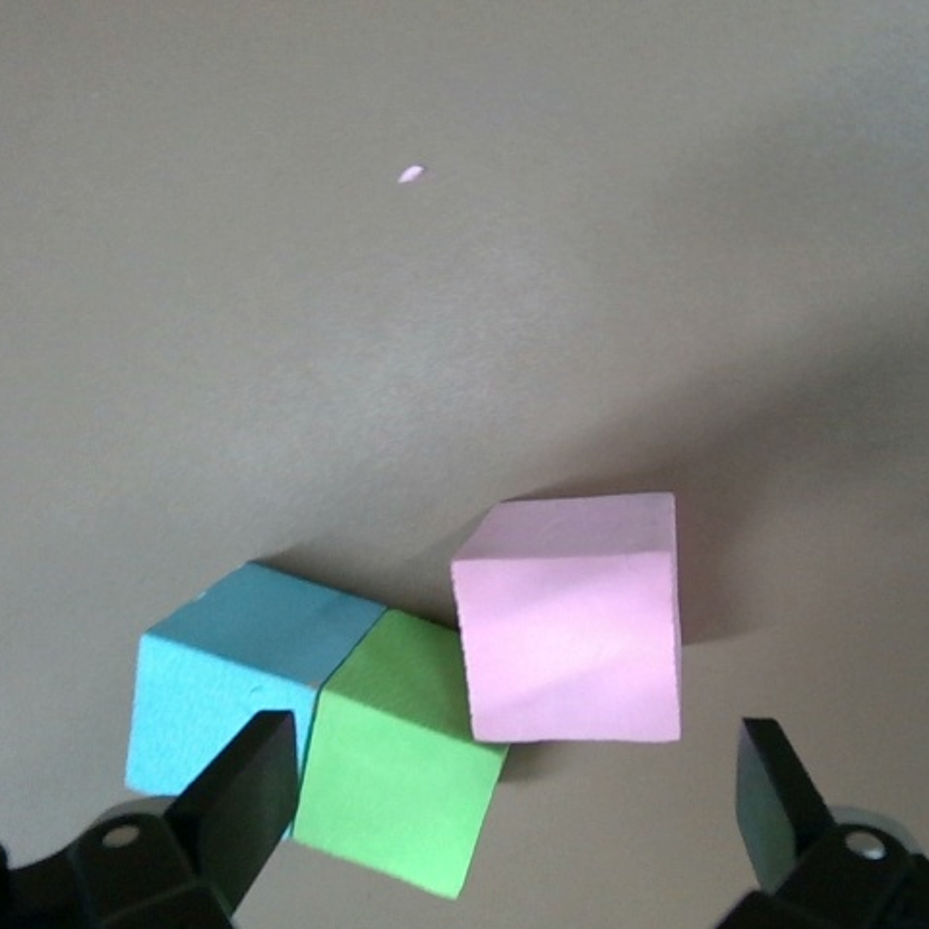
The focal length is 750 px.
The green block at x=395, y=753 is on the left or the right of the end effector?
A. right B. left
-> B.
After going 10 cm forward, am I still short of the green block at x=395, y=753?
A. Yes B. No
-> B.
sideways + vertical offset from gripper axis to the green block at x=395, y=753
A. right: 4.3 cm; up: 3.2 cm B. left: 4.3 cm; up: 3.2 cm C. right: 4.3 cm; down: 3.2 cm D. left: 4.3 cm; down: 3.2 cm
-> D.
